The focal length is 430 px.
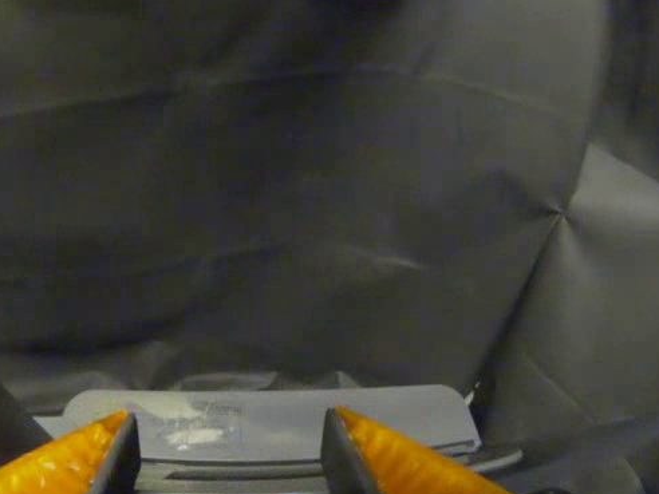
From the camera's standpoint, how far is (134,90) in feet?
1.39

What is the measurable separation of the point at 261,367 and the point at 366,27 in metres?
0.75

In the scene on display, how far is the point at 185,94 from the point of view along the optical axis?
0.45 meters

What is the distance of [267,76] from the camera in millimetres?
461

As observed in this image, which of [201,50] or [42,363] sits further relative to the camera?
[42,363]

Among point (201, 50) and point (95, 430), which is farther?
point (201, 50)

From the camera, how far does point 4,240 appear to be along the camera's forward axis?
51.1cm

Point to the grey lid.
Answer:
(255, 427)

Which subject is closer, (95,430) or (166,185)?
(95,430)

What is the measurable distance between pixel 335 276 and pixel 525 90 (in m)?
0.44

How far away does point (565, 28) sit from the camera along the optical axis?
40.3 centimetres

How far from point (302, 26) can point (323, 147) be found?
0.18 m

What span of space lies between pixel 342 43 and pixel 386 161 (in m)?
0.19

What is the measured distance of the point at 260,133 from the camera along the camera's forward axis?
0.51m

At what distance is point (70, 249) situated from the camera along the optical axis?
0.56 metres

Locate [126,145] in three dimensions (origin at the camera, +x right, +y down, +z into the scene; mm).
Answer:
(-242, -145, 470)

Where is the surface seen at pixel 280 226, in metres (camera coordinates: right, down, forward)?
(-0.070, -0.033, 0.623)

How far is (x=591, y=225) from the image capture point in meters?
0.53
